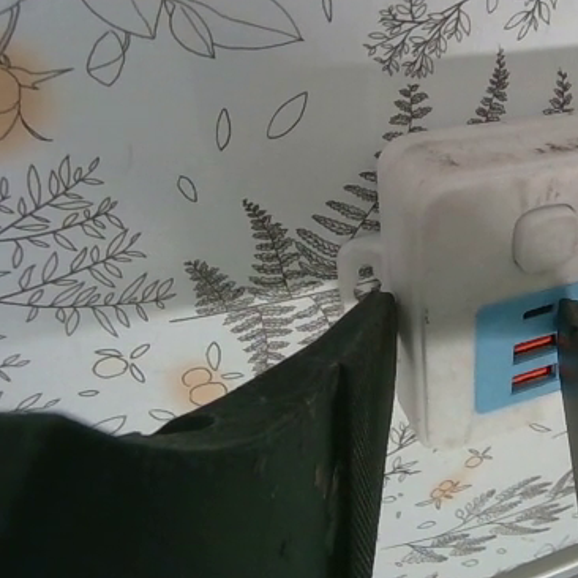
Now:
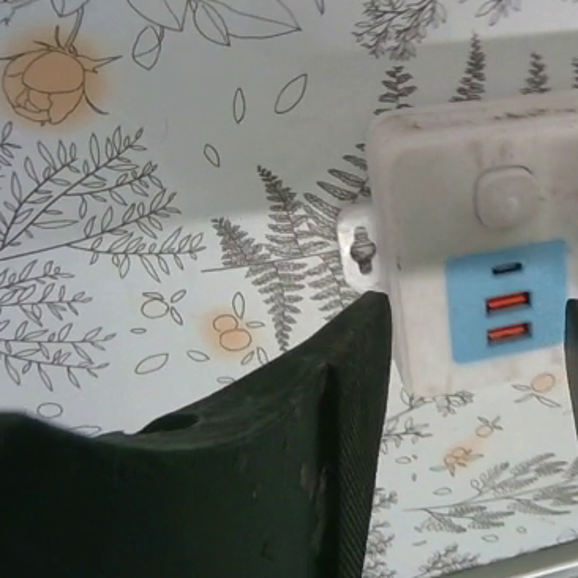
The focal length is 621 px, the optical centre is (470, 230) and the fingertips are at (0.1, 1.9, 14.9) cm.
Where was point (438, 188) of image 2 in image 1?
[476, 232]
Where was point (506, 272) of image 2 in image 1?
[537, 315]
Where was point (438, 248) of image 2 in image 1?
[470, 297]
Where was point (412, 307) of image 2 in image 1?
[438, 360]
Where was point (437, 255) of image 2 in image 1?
[468, 304]
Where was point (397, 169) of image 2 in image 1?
[432, 213]
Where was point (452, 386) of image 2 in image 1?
[471, 437]
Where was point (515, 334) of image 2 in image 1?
[539, 376]
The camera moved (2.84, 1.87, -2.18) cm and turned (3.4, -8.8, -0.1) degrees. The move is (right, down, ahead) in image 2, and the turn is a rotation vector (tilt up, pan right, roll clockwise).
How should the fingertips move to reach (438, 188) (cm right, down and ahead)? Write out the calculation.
In image 1: (476, 232)
Lens distortion: small
Corrected for the turn = (476, 232) rotated by (-3.4, 8.8, 0.1) degrees = (572, 269)
Parallax in x = 572 − 438 = 134 px
Pixels from centre = 572 − 470 = 102 px
Depth = (focal length × move right − pixels from centre × move ahead) ÷ parallax = (621 × 2.84 − 102 × (-2.18)) ÷ 134 = (1763.64 − (-222.36)) ÷ 134 = 1986 ÷ 134 = 14.8 cm
Right of the camera = (x − centre x) × depth ÷ focal length = (438 − 470) × 14.8 ÷ 621 = -0.8 cm
Down from the camera = (y − centre y) × depth ÷ focal length = (188 − 230) × 14.8 ÷ 621 = -1.0 cm
Offset = (right, down, depth) − fingertips = (-0.8, -1.0, 14.8) − (0.1, 1.9, 14.9) = (-0.9, -2.9, -0.1) cm
Between the fingers? no
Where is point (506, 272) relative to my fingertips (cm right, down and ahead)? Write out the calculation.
In image 1: (537, 315)
Lens distortion: small
Corrected for the turn = (537, 315) rotated by (-3.4, 8.8, 0.1) degrees = (637, 356)
Parallax in x = 637 − 506 = 131 px
Pixels from centre = 637 − 470 = 167 px
Depth = (focal length × move right − pixels from centre × move ahead) ÷ parallax = (621 × 2.84 − 167 × (-2.18)) ÷ 131 = (1763.64 − (-364.06)) ÷ 131 = 2127.7 ÷ 131 = 16.2 cm
Right of the camera = (x − centre x) × depth ÷ focal length = (506 − 470) × 16.2 ÷ 621 = 0.9 cm
Down from the camera = (y − centre y) × depth ÷ focal length = (272 − 230) × 16.2 ÷ 621 = 1.1 cm
Offset = (right, down, depth) − fingertips = (0.9, 1.1, 16.2) − (0.1, 1.9, 14.9) = (0.8, -0.8, 1.3) cm
Between the fingers? maybe
